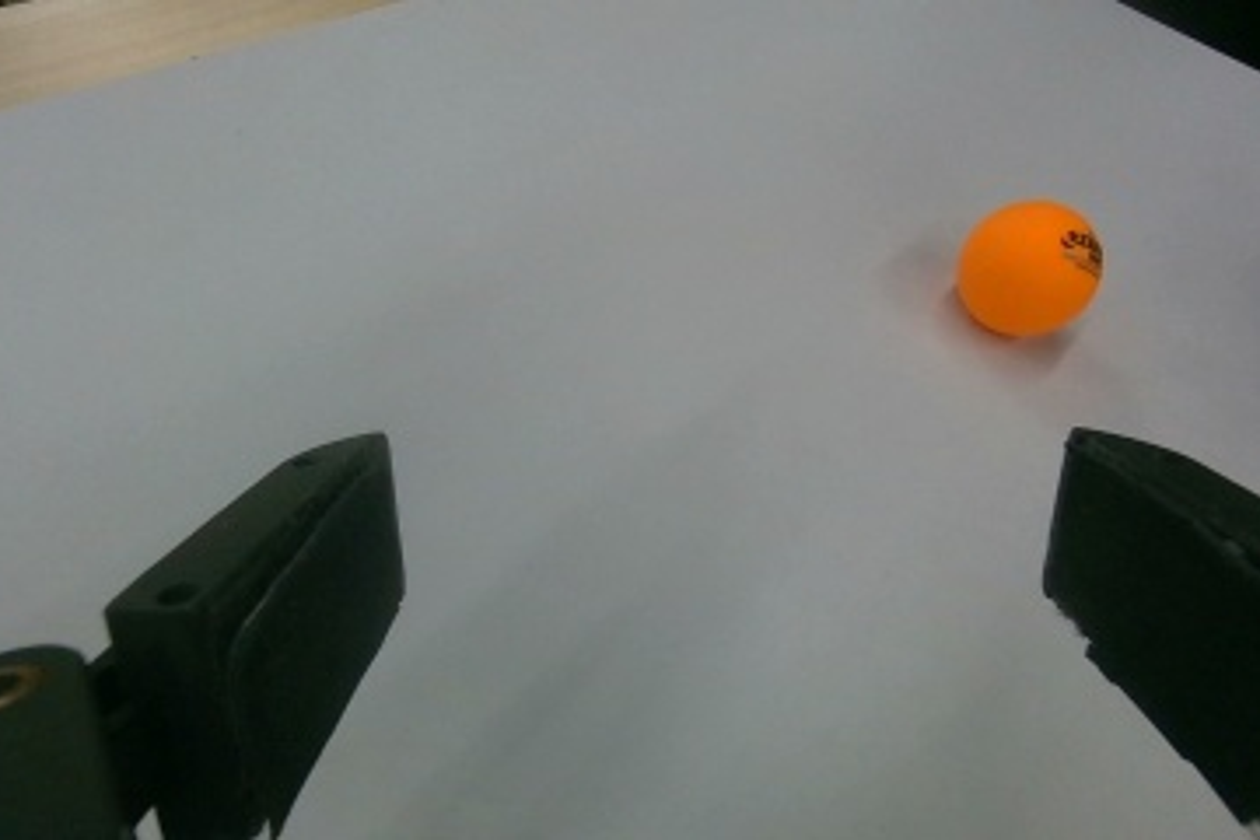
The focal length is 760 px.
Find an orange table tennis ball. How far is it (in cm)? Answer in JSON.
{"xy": [1030, 253], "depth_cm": 21.2}
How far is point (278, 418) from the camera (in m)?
0.189
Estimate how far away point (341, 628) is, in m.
0.079
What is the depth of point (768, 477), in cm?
19.9
